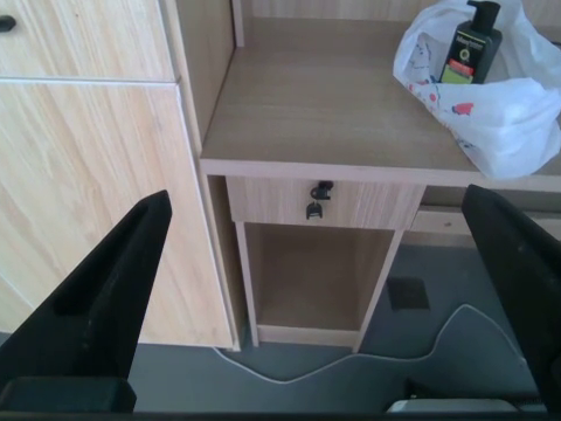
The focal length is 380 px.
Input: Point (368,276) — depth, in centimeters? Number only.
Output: 84.4
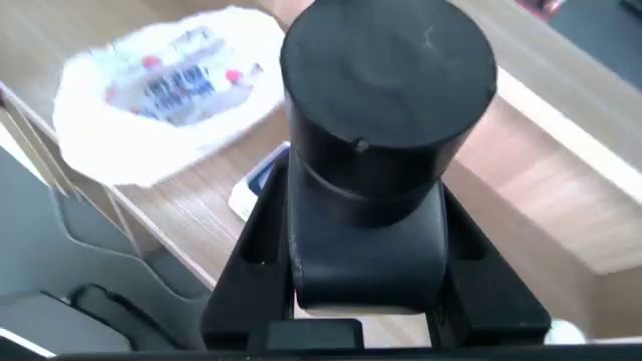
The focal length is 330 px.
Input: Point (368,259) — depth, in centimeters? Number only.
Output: 7.7
